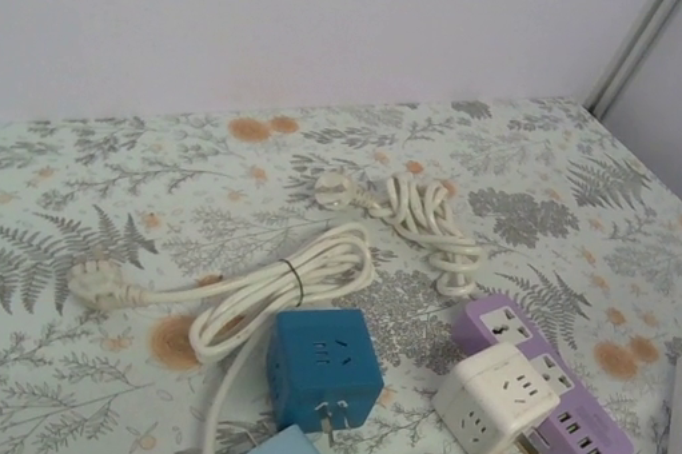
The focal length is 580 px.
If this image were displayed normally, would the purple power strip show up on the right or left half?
right
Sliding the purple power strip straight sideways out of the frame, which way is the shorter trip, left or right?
right
